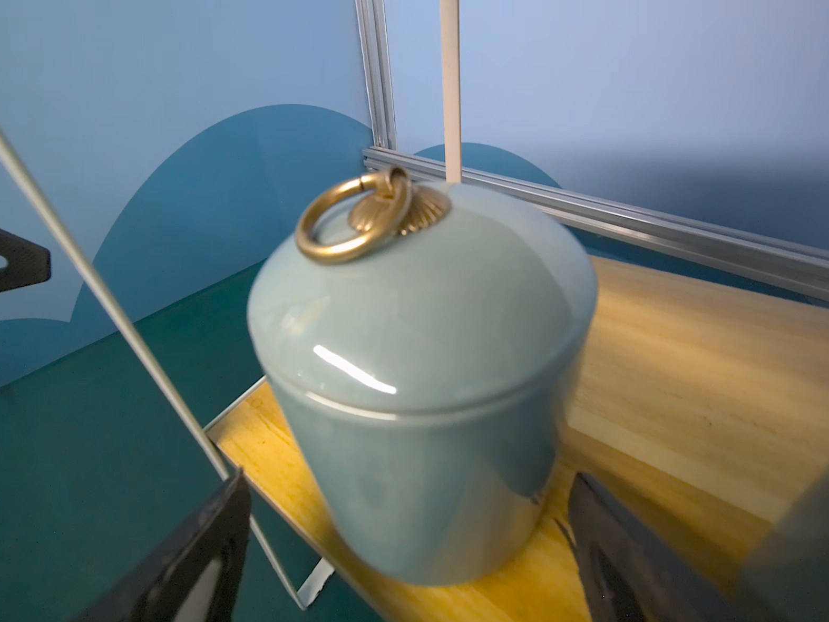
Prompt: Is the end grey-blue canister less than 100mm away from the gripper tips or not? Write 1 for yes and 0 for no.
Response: 1

